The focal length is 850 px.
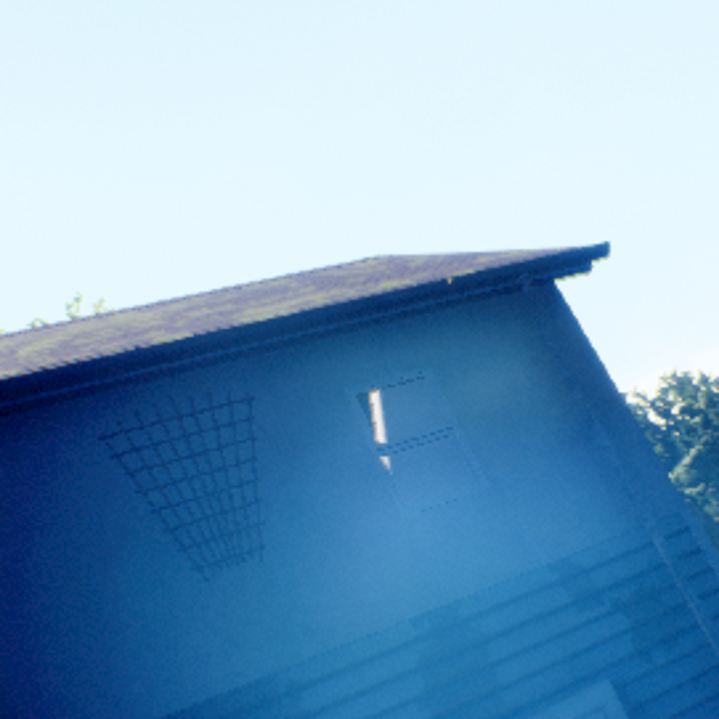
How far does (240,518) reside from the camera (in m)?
8.30

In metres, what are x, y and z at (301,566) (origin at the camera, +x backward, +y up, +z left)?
(-8.11, -2.02, 0.53)

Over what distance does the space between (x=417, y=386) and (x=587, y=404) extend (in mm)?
5922

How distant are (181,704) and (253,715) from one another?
61 centimetres

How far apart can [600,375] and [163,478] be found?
5061 mm

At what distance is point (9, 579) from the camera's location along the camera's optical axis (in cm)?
773

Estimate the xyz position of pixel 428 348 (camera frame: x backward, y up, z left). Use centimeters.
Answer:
(-972, 8, -82)

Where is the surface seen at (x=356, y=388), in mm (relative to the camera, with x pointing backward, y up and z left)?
(-9283, -358, -8)

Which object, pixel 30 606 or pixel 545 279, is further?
pixel 545 279

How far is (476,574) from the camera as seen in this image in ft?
27.2

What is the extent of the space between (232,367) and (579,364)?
13.1ft

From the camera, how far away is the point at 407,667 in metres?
7.69

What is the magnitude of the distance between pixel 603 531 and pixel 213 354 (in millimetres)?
4517

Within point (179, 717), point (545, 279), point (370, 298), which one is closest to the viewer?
point (179, 717)

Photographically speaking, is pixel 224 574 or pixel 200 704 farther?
pixel 224 574

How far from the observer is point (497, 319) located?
10.1m

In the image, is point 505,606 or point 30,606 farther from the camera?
point 505,606

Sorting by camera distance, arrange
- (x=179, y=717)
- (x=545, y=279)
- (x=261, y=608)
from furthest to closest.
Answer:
1. (x=545, y=279)
2. (x=261, y=608)
3. (x=179, y=717)

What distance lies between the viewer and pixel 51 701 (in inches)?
284

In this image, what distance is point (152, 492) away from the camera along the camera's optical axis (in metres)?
8.35

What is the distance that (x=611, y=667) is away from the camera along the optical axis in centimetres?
790

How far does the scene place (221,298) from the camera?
14170 mm

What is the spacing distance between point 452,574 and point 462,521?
1.94ft
